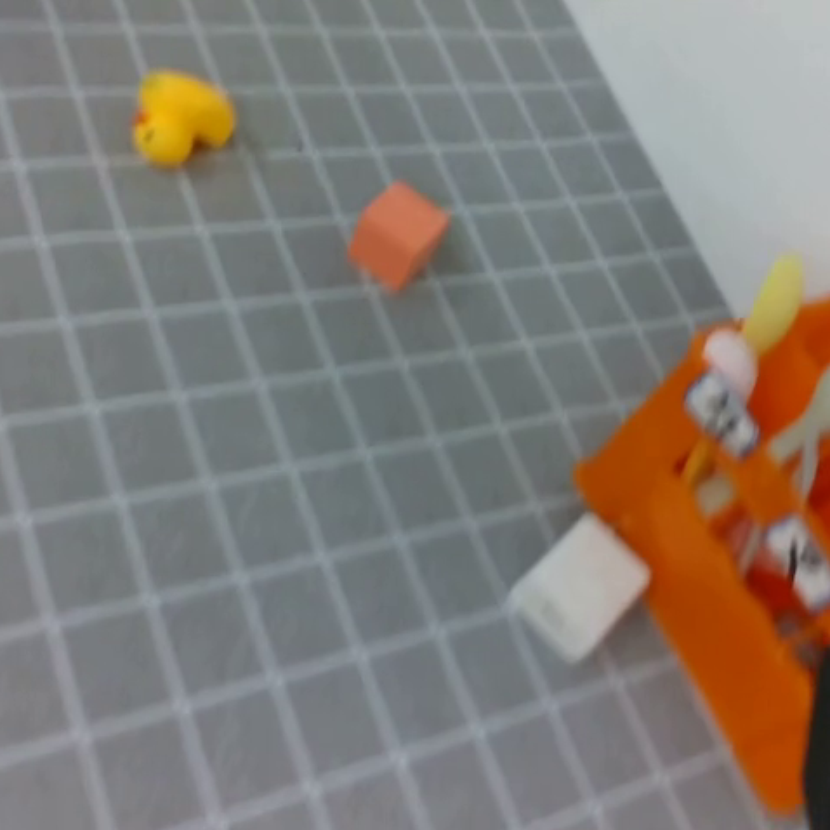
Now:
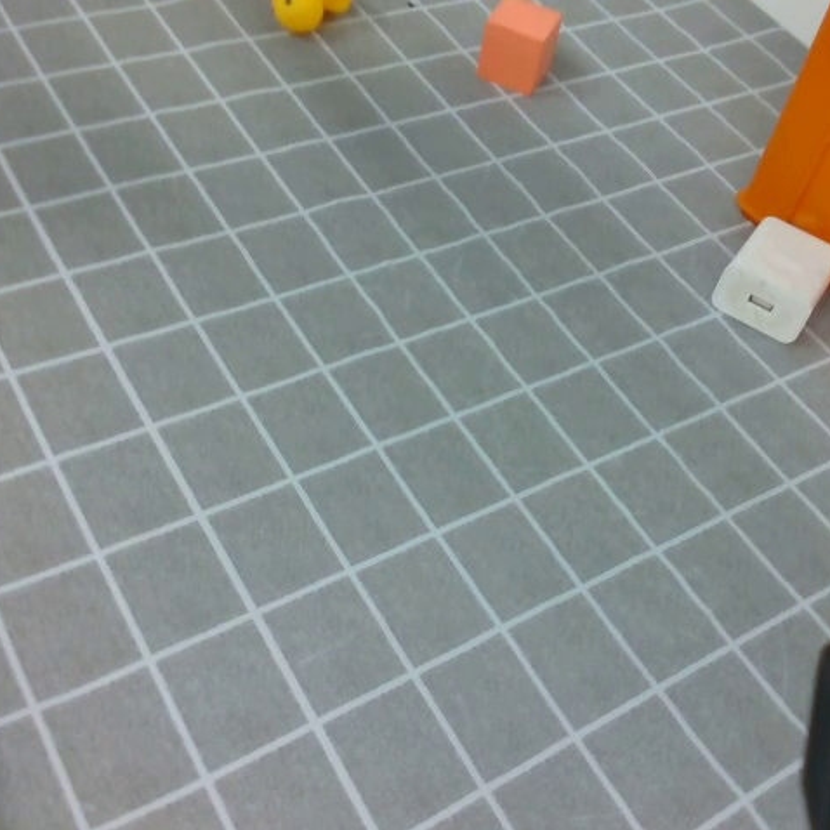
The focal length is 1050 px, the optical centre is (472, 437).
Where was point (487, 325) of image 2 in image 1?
[256, 590]
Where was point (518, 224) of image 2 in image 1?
[333, 460]
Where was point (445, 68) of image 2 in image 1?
[314, 239]
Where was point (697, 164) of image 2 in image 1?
[551, 409]
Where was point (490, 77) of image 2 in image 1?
[360, 261]
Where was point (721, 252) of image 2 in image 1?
[539, 532]
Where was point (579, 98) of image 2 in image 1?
[450, 303]
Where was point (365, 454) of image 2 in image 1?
[63, 749]
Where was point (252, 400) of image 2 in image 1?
out of view
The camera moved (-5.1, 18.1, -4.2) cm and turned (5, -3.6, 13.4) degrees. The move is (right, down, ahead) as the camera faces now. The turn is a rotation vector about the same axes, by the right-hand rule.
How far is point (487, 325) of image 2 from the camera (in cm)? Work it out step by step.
Match in image 1: (256, 590)
Lens distortion: small
Without the rotation = (256, 590) rotated by (-5, 3.6, -13.4) degrees = (372, 721)
Shift in y = 721 - 325 = 396 px
Pixels from centre = 721 - 437 = 284 px
Depth = (focal length * move down - pixels from centre * move ahead) / shift = (1050 * 18.1 - 284 * (-4.2)) / 396 = (19005 - (-1192.8)) / 396 = 20197.8 / 396 = 51.0 cm
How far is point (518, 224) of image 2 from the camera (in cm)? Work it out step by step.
Match in image 1: (333, 460)
Lens distortion: small
Without the rotation = (333, 460) rotated by (-5, 3.6, -13.4) degrees = (418, 575)
Shift in y = 575 - 224 = 351 px
Pixels from centre = 575 - 437 = 138 px
Depth = (focal length * move down - pixels from centre * move ahead) / shift = (1050 * 18.1 - 138 * (-4.2)) / 351 = (19005 - (-579.6)) / 351 = 19584.6 / 351 = 55.8 cm
